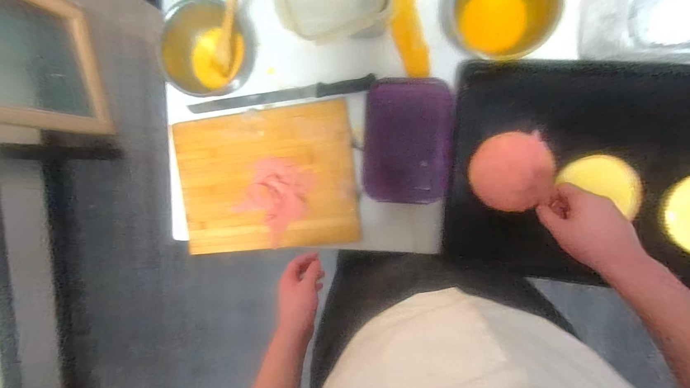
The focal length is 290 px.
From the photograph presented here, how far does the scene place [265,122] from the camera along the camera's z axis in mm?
622

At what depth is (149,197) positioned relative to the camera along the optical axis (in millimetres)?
1812

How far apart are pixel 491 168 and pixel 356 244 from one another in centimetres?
31.4

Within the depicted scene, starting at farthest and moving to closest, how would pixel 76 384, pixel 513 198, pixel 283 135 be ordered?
1. pixel 76 384
2. pixel 283 135
3. pixel 513 198

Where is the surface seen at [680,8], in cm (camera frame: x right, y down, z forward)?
(58.9, -32.5, 51.2)

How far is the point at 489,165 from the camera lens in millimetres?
559

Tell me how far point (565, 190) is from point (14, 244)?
5.803 feet

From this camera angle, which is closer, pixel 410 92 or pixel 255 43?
pixel 410 92

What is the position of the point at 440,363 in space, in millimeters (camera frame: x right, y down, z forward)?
(81, 144, 248)

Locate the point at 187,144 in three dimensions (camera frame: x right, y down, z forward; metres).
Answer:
(-0.351, -0.110, 0.648)

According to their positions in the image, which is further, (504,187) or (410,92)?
(504,187)

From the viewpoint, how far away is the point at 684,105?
0.561m

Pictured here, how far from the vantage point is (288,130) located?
61.2 centimetres

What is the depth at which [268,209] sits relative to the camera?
63.7 cm

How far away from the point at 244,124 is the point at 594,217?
0.634 m

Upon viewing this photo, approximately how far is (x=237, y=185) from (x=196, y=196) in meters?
0.100

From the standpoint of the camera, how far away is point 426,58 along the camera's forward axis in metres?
0.587

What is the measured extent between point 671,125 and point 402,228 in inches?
22.56

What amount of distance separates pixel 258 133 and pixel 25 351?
1454 mm

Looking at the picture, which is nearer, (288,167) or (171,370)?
(288,167)

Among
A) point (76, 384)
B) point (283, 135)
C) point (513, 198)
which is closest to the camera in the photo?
point (513, 198)

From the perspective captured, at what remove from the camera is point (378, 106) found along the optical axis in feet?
1.649

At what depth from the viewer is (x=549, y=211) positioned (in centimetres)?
45.5
